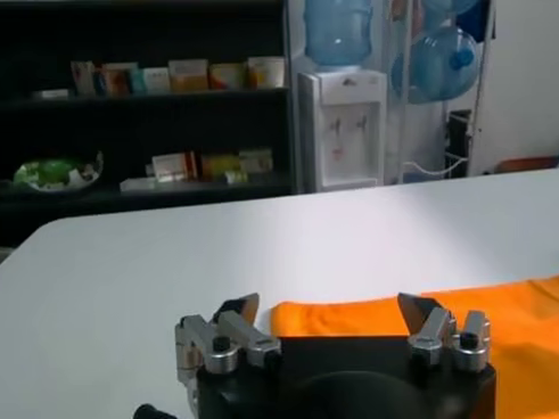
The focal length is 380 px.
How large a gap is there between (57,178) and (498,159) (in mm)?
2172

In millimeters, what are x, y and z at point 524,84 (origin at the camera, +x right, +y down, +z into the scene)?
(1298, -663, 1863)

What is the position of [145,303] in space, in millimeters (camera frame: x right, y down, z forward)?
(-122, 86, 353)

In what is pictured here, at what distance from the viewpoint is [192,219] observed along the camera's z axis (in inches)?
20.11

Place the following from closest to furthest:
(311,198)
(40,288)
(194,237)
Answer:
(40,288)
(194,237)
(311,198)

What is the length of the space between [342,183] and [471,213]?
109.8cm

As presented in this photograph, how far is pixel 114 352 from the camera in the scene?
299mm

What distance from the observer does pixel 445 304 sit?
1.012ft

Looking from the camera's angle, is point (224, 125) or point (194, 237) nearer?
point (194, 237)

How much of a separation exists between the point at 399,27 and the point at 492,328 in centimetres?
143.5

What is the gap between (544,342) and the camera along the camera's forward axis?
0.259 metres

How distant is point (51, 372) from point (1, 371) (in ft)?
0.127

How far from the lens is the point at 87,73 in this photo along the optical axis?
158.5cm

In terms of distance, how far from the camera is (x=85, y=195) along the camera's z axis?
62.32 inches

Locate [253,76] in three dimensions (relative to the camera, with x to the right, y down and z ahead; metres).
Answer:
(-0.103, -0.536, 1.535)

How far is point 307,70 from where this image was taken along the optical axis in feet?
4.974

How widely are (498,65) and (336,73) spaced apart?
1.012 metres

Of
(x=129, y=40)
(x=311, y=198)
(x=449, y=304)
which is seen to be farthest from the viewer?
(x=129, y=40)

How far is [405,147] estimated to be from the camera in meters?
1.909

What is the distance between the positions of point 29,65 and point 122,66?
35.8 centimetres

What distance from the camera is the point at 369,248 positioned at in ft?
1.332

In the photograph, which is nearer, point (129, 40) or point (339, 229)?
point (339, 229)
